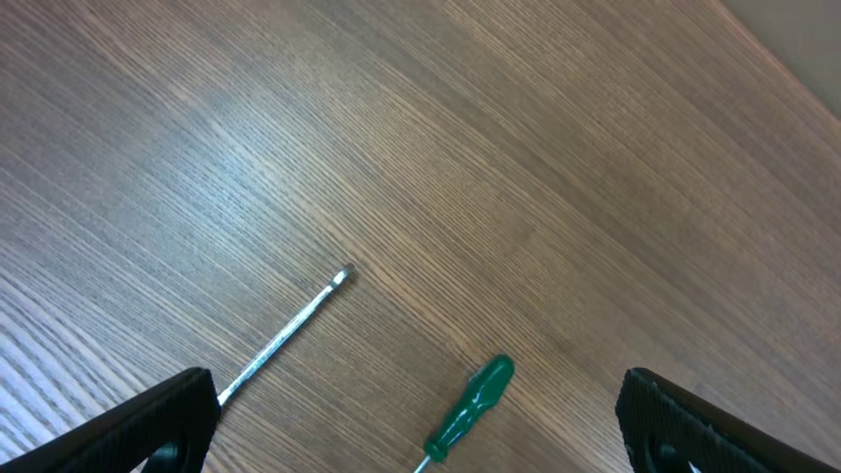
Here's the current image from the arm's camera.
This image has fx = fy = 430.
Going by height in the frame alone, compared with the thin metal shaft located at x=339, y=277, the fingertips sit lower.
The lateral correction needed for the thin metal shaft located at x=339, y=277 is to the left.
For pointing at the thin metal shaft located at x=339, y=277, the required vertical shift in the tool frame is down.
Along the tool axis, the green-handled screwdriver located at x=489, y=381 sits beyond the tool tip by 4.8 inches.
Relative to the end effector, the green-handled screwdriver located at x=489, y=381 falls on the right.
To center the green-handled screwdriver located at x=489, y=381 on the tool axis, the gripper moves 1.6 inches right and 4.7 inches down.
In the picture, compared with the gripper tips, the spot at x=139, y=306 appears higher.
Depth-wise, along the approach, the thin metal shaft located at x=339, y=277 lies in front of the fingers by 5.9 inches.
